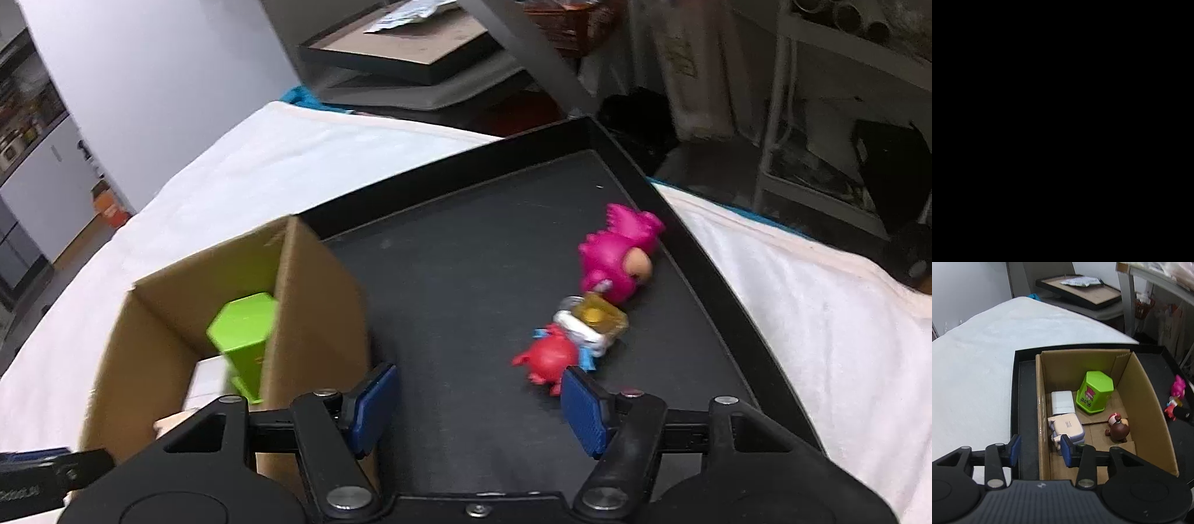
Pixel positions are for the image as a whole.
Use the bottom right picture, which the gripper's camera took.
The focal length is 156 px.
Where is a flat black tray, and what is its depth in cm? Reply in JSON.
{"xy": [1014, 395], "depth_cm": 27.4}
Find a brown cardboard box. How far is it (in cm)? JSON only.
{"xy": [1041, 408], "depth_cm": 16.1}
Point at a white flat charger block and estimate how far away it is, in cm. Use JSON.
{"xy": [1062, 403], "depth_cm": 24.3}
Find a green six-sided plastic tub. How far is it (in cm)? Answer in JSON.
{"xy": [1095, 391], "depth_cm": 21.5}
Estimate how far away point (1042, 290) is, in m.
0.66
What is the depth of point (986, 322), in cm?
50.0
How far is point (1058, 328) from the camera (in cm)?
42.3
